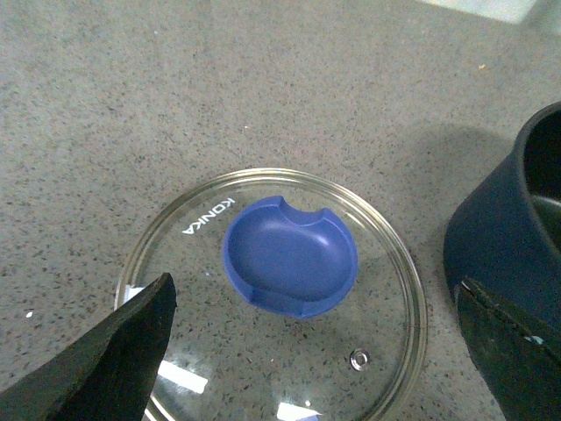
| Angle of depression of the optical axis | 54 degrees |
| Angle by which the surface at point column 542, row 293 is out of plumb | 7 degrees |
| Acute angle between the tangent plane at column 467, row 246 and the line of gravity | 2 degrees |
